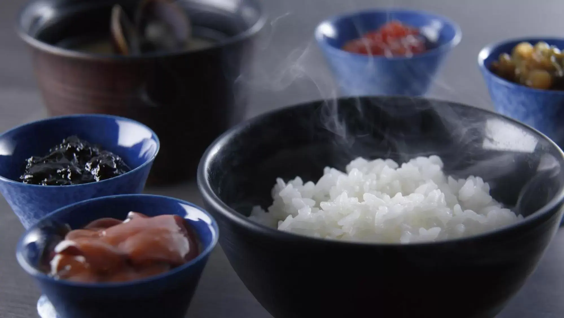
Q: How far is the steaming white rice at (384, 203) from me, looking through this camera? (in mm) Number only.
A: 337
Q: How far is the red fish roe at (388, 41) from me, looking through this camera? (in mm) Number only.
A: 473
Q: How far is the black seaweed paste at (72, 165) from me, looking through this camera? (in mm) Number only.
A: 358
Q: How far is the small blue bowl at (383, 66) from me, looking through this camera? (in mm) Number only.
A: 454
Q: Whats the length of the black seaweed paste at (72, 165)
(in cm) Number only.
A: 3.5
